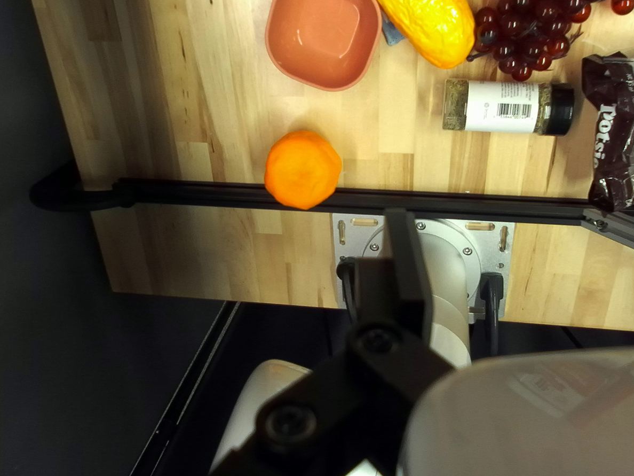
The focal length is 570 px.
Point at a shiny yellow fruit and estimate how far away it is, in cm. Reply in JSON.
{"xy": [421, 0], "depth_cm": 43.7}
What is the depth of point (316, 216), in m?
0.606
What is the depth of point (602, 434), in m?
0.067
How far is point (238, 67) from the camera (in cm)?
54.0
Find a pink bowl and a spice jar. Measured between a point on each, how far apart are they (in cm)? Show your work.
Pink bowl: at (325, 12), depth ≈ 48.9 cm
Spice jar: at (489, 106), depth ≈ 47.3 cm
Difference in the image plane ≈ 16.1 cm
Depth difference = 48.9 − 47.3 = 1.6 cm
Straight-line distance = √(difference in the image plane² + depth difference²) = √(16.1² + 1.6²) = 16.2 cm
